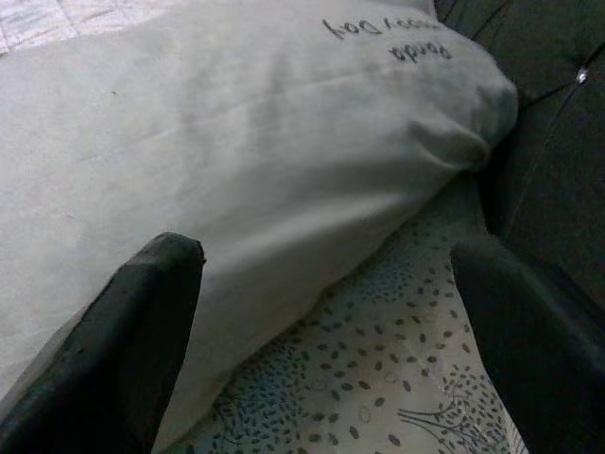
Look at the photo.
<question>Range to the surface at [222, 425] in centimetres? Leave out the unit.</question>
<answer>24.2</answer>
<question>What's the z-distance of the surface at [527, 203] from the camera in centimetres? Leave out the unit.</question>
<answer>36.2</answer>
<question>Give me the range from the camera to the surface at [563, 125]. Use centimetres. Leave out the unit.</question>
<answer>34.1</answer>
<question>the depth at the patterned sheet at [378, 379] in centimetres? Leave out the unit.</question>
<answer>28.4</answer>
<question>Depth reading at the surface at [181, 45] in centimetres? Leave out the unit.</question>
<answer>25.5</answer>
